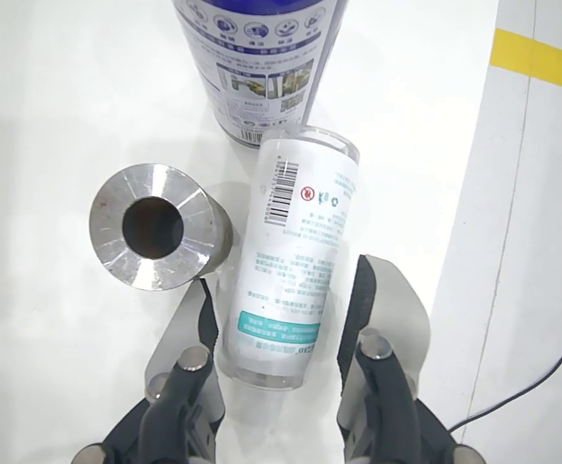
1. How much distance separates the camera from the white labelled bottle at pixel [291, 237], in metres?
Around 0.115 m
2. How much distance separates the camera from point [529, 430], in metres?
Around 0.725 m
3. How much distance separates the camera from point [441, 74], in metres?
Around 0.157 m
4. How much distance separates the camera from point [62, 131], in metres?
Around 0.155 m
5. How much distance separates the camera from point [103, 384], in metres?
Around 0.154 m
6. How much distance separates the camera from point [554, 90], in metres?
Around 0.771 m
